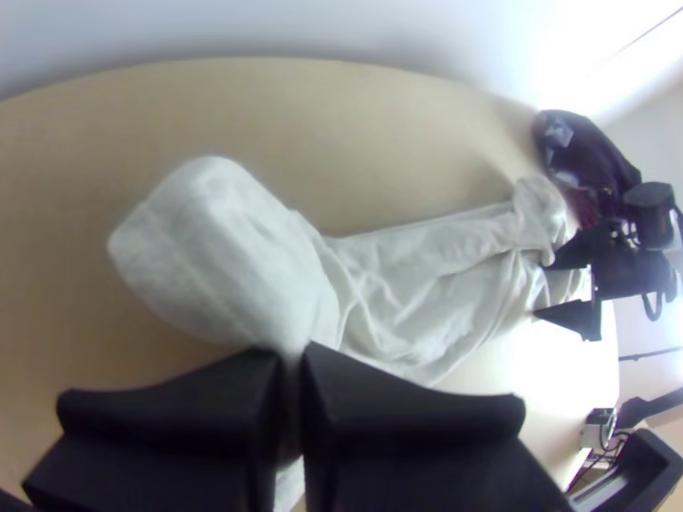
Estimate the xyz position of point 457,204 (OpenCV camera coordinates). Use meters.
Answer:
(0.136, -0.059, 0.361)

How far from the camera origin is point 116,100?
21.0 centimetres

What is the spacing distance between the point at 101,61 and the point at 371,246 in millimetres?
409

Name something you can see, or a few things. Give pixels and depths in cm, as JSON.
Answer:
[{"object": "t-shirt", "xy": [227, 256], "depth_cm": 10.4}]

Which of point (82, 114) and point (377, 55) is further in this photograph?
point (377, 55)

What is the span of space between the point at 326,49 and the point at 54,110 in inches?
16.23

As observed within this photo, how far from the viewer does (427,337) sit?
259mm

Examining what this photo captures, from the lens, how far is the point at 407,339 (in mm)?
251

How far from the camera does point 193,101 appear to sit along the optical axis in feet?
0.801

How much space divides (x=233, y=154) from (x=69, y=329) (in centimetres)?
18.8

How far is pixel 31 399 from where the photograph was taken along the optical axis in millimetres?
132

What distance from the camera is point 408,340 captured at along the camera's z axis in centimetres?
25.1

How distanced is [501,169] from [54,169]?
0.533 metres

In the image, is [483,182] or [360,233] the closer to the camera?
[360,233]

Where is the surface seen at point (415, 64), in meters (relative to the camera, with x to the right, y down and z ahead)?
(0.161, -0.376, 0.558)

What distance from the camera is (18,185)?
6.17 inches

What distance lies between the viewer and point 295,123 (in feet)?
0.937

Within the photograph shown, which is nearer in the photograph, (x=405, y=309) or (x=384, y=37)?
(x=405, y=309)
